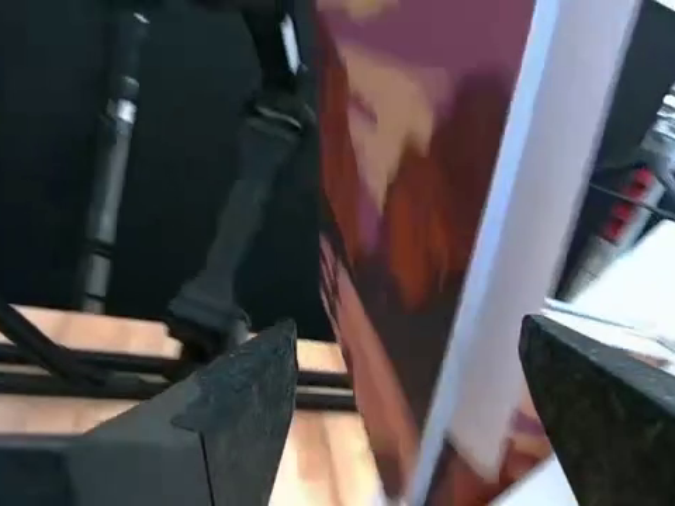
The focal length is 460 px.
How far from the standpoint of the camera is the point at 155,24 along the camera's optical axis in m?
1.167

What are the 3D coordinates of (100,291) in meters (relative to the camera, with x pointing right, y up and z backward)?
(-0.694, -0.114, -1.383)

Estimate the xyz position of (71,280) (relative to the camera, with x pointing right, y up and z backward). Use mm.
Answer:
(-772, -80, -1371)

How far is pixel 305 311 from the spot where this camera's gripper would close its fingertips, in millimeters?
1432

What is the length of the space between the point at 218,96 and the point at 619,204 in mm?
1396

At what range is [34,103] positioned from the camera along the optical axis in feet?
3.821

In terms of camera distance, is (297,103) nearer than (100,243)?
Yes

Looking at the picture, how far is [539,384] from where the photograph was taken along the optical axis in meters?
0.094

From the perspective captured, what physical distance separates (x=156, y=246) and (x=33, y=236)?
311 mm

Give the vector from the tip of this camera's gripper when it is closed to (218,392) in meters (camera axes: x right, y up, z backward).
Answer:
(-0.035, -0.001, 0.040)

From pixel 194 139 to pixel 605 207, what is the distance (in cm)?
141.8

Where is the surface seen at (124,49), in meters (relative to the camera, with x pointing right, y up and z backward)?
(-0.531, 0.509, -1.176)

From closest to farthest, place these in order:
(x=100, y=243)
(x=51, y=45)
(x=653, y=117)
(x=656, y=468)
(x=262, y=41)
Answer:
(x=656, y=468), (x=262, y=41), (x=51, y=45), (x=100, y=243), (x=653, y=117)

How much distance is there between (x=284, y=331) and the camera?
0.314ft

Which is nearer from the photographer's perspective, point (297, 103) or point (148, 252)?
point (297, 103)

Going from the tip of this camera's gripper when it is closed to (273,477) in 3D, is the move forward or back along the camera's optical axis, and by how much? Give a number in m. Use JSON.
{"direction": "back", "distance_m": 0.019}

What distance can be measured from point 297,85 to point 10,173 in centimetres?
100.8

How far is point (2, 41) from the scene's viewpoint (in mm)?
1100

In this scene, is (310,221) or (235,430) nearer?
(235,430)

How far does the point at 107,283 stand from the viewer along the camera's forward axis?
4.537 feet

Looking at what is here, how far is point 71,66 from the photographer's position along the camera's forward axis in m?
1.155

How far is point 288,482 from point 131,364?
27.0 centimetres

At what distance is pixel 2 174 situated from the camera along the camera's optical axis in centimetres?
120.7

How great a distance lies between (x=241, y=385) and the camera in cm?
7.0

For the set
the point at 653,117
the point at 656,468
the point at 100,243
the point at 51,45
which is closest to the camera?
the point at 656,468

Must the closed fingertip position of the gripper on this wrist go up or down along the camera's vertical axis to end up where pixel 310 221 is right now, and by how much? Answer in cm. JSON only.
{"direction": "up", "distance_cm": 11.6}

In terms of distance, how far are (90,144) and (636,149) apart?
5.694 feet
